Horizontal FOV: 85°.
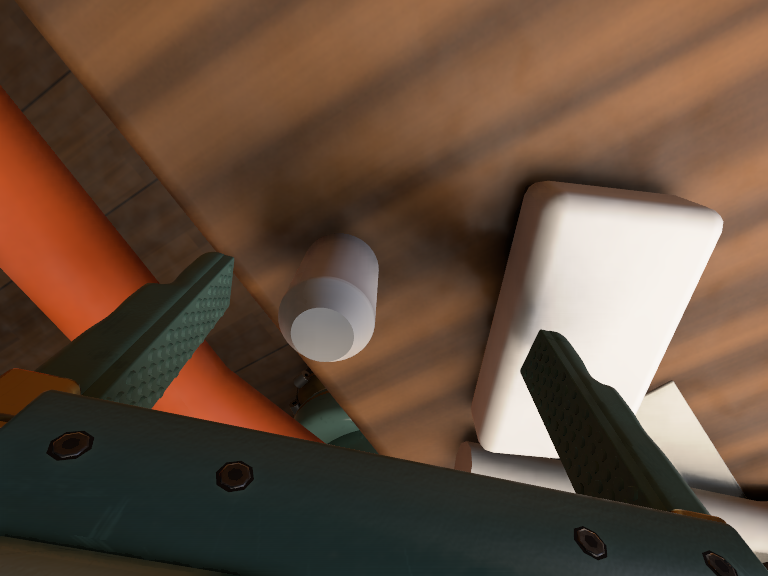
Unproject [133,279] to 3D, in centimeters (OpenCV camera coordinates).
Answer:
(-11.0, -0.4, 18.4)

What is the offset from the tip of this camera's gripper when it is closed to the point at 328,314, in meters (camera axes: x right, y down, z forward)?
(-0.019, -0.002, -0.010)

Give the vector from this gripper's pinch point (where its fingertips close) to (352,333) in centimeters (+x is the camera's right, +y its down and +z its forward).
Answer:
(-1.2, 0.5, -0.7)

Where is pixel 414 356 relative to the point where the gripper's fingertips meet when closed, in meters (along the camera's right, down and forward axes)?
(0.015, 0.026, 0.068)

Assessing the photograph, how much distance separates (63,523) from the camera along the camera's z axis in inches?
1.77

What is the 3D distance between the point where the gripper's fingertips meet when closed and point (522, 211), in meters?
0.076

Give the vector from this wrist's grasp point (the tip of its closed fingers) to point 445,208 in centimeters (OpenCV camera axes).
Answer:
(2.7, -4.6, 3.5)

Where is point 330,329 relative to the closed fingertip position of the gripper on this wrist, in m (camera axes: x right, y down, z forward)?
(-0.019, 0.004, -0.008)

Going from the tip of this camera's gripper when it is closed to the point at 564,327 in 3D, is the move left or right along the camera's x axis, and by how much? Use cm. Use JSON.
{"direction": "right", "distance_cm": 7.3}

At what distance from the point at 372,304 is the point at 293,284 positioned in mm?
30

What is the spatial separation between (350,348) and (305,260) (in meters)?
0.046

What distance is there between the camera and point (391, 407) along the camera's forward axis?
0.235 metres

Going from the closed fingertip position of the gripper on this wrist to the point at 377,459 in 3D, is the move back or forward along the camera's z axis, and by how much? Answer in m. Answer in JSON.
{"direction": "back", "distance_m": 0.089}

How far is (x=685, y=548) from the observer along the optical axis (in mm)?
63

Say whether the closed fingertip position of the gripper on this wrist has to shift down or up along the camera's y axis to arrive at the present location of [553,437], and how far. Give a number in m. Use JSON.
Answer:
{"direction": "down", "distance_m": 0.035}

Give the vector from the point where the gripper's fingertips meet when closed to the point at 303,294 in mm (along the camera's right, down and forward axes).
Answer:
(-29, -8, -7)

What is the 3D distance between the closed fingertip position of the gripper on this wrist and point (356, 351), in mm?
17

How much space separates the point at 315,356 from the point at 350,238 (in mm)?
62

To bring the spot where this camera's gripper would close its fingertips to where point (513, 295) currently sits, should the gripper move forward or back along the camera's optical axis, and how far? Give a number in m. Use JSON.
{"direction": "forward", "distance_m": 0.025}

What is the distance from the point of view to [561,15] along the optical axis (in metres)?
0.155
